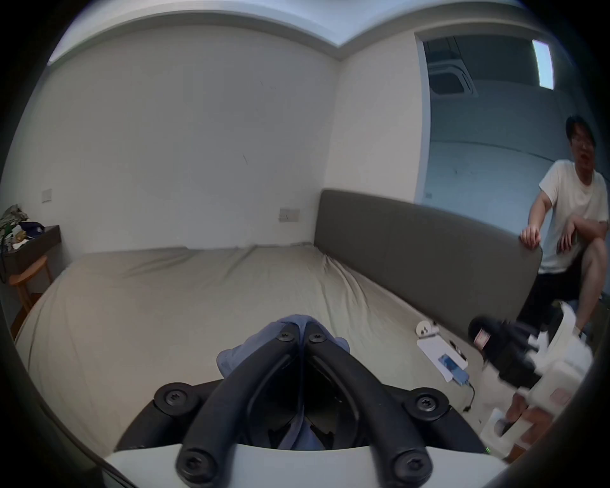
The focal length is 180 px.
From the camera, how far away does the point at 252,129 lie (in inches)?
42.07

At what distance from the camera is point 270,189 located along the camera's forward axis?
1.285 metres

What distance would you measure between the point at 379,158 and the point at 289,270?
34.72 inches

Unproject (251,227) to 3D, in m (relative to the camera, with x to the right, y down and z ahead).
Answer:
(-0.403, -0.131, 1.312)

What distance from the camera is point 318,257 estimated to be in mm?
1324

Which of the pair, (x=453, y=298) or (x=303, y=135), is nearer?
(x=453, y=298)

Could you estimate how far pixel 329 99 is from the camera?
122.7 centimetres

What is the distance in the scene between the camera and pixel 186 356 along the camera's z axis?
0.389 m

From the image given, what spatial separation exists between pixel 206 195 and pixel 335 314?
107.6 centimetres

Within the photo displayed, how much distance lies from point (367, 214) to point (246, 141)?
0.946m

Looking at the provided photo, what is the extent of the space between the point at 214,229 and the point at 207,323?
804 mm

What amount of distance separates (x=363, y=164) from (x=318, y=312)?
96.9 cm

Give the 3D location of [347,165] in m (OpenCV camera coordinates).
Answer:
(0.314, -0.590, 1.234)

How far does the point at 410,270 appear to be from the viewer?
78.9 centimetres

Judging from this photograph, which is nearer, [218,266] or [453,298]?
[453,298]

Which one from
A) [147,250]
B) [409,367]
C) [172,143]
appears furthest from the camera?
[147,250]

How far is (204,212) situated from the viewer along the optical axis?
110.9 centimetres

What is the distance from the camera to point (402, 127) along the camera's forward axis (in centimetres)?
80.1

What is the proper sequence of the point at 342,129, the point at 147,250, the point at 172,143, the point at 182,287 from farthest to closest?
the point at 342,129 > the point at 147,250 > the point at 172,143 > the point at 182,287

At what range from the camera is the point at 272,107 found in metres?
1.065

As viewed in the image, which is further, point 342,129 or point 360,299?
point 342,129

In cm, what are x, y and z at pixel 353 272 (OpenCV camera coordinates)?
(31.1, 17.5, 112.7)

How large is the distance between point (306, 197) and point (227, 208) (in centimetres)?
63.5
